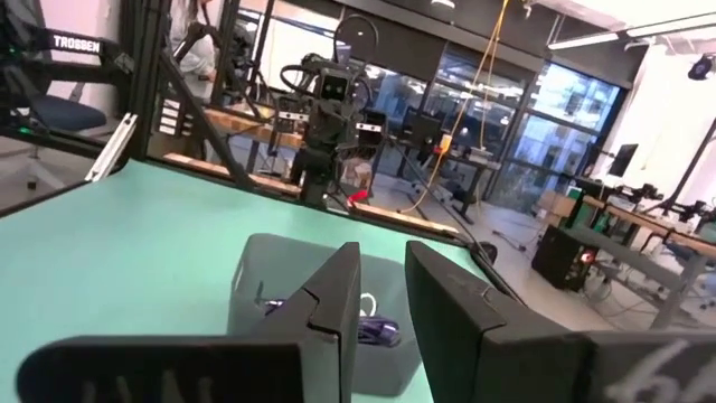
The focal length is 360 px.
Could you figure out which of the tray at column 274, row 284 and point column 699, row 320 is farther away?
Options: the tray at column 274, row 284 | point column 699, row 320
point column 699, row 320
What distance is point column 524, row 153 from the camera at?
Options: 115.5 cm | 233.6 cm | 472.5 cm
472.5 cm
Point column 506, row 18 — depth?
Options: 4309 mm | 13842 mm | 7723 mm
4309 mm
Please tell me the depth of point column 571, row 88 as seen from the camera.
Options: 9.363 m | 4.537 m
4.537 m
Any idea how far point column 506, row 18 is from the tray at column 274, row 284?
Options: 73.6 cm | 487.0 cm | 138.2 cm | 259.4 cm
487.0 cm
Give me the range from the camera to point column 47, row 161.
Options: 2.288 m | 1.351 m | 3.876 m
2.288 m
